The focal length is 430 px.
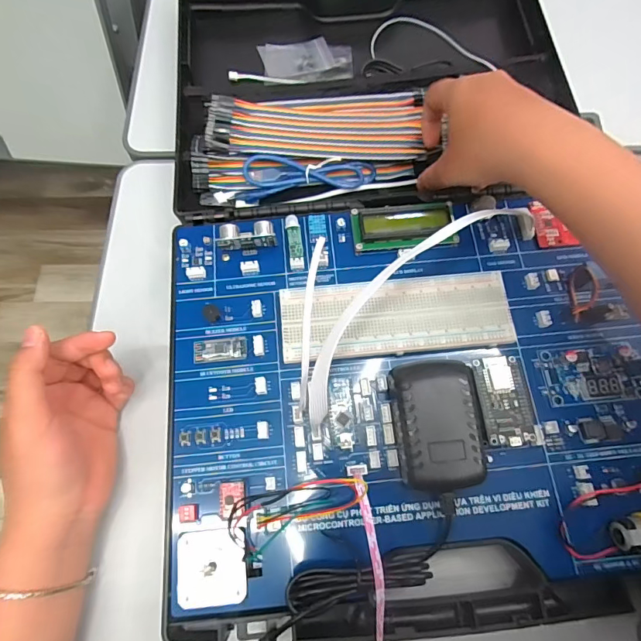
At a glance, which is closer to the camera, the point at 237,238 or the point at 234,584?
the point at 234,584

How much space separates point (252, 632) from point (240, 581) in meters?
0.03

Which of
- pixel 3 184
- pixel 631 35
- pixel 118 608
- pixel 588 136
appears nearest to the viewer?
pixel 588 136

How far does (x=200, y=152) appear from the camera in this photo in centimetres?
37.3

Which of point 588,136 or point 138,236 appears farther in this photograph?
point 138,236

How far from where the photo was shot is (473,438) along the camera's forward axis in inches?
10.19

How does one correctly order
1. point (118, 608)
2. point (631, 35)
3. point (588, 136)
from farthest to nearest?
point (631, 35), point (118, 608), point (588, 136)

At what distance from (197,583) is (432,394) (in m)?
0.19

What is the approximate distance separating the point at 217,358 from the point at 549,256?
26.4cm

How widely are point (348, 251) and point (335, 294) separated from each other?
0.137 ft

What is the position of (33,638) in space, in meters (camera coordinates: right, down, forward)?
(-0.169, 0.187, 0.254)

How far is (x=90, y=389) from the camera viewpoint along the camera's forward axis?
1.033 ft

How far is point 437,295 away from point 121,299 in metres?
0.26

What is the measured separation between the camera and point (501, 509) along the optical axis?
0.911 feet

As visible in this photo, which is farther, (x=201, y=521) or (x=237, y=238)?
(x=237, y=238)

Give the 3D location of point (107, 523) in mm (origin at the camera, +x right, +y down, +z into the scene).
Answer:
(-152, 146, 310)

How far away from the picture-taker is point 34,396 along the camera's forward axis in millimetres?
249

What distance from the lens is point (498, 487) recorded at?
0.28 m

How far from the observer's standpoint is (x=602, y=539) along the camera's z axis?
26.6 centimetres

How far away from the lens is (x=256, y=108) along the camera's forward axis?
0.39m

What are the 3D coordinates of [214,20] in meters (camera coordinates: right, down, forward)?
(-0.112, -0.318, 0.458)

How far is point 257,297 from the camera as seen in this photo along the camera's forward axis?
0.32 metres

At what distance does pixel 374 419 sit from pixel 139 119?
0.37m
